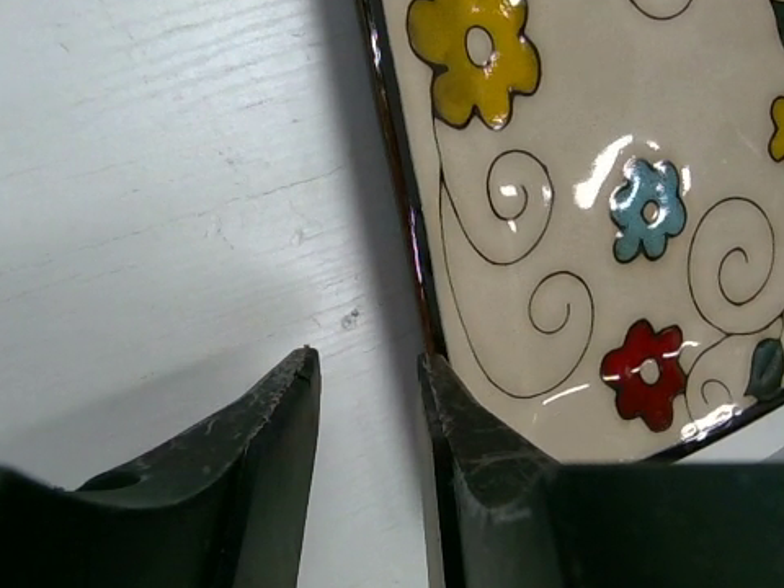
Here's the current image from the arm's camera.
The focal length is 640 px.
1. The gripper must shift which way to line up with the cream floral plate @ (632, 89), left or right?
right
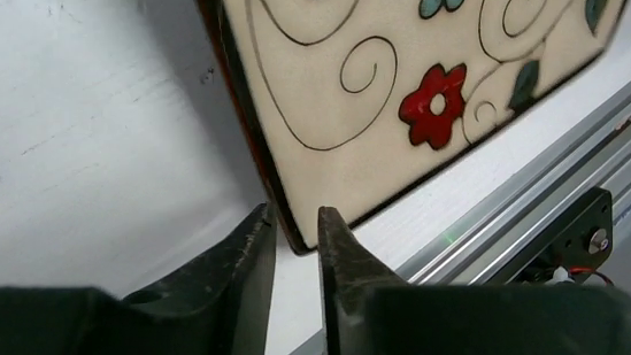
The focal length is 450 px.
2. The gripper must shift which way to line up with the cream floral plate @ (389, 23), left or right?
right
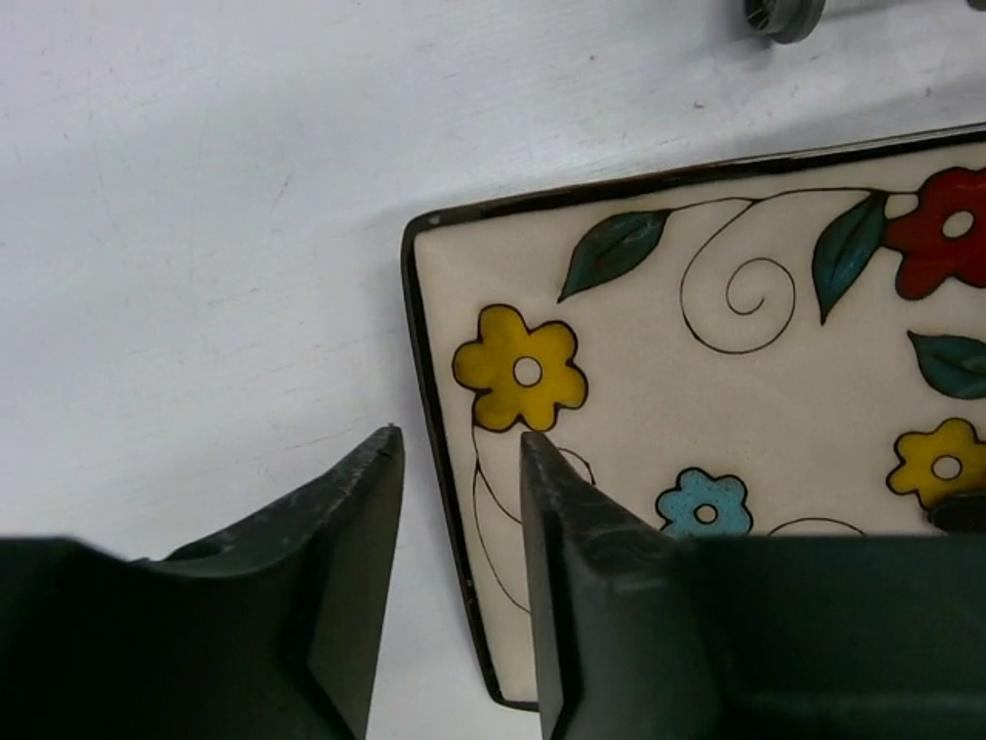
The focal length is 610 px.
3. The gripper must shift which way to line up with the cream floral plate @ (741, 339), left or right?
right
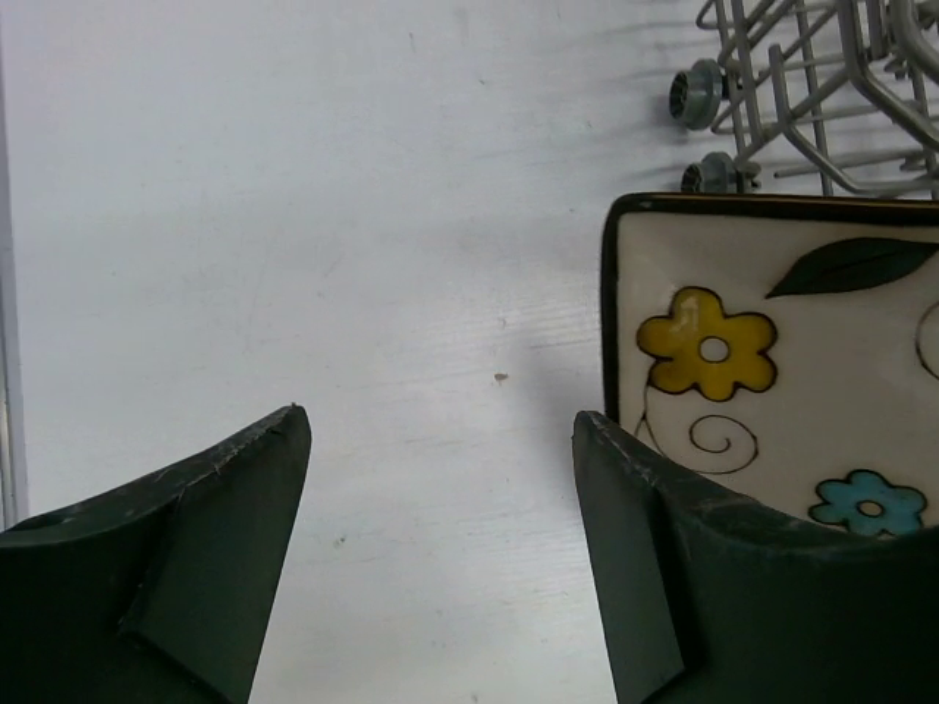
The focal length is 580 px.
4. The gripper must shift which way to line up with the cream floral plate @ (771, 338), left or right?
right
